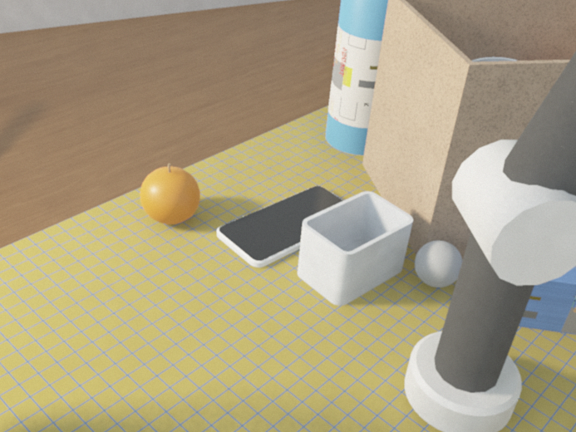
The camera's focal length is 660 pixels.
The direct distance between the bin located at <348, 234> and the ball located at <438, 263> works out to 10.4 cm.
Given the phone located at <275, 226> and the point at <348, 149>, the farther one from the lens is the point at <348, 149>.
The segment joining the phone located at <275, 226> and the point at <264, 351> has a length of 17.4 cm.
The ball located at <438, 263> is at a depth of 63.2 cm.
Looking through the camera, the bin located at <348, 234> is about 69.3 cm away.
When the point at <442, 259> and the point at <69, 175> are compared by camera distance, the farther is the point at <69, 175>.
